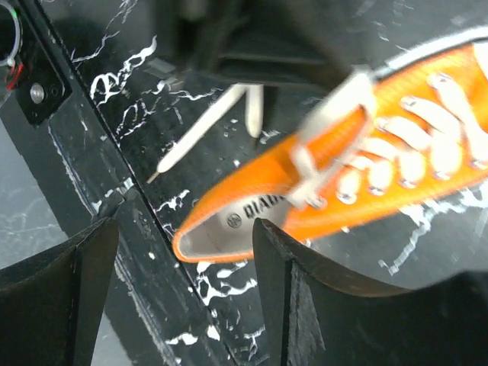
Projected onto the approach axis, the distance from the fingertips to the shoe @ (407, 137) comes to fifty-three millimetres.
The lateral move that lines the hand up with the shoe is one hundred twenty-three millimetres right.
